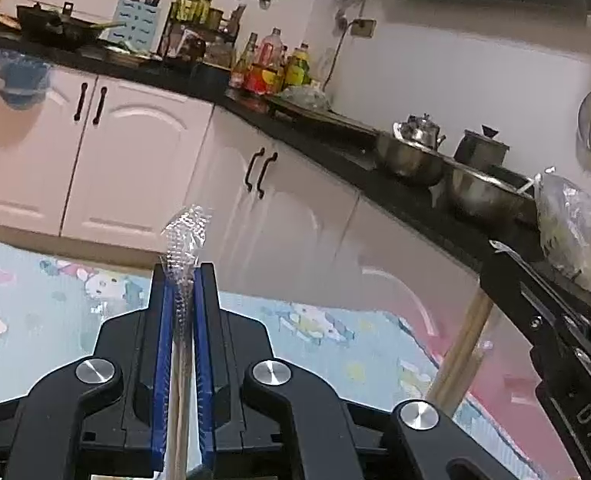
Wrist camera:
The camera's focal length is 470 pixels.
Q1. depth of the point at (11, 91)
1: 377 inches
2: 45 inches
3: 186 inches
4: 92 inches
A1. 2

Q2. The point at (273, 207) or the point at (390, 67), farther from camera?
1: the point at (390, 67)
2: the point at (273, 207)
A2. 1

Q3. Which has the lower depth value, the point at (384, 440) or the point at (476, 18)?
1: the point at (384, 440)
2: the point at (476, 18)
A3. 1

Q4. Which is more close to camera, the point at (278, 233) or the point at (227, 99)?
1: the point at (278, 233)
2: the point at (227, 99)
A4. 1

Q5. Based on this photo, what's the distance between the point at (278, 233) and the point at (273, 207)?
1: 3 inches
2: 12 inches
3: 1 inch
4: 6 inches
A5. 1

